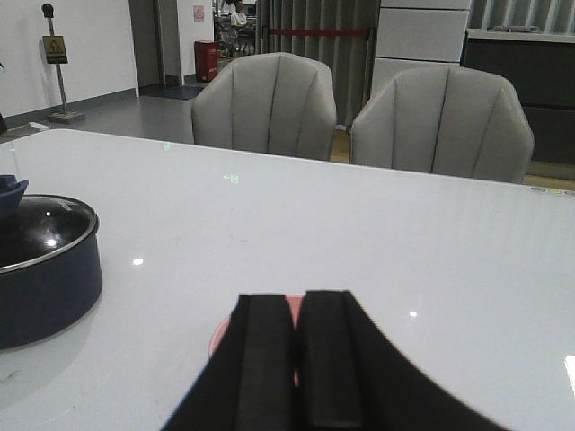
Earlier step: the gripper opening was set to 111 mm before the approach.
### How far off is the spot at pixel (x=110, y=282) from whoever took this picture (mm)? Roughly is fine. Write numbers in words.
five hundred twenty-five millimetres

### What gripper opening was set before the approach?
111 mm

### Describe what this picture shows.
A black gripper reaches over a round pink object on a glossy white table, with a dark round container at the left and two upholstered chairs on the far side.

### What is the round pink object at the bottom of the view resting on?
It is resting on the white table.

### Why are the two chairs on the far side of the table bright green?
They aren't green; the two chairs are grey.

